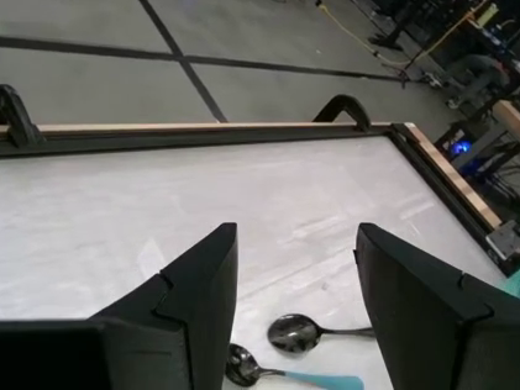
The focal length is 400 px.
Q: The gripper tips — how far from the black spoon at pixel 297,333?
A: 32.4 centimeters
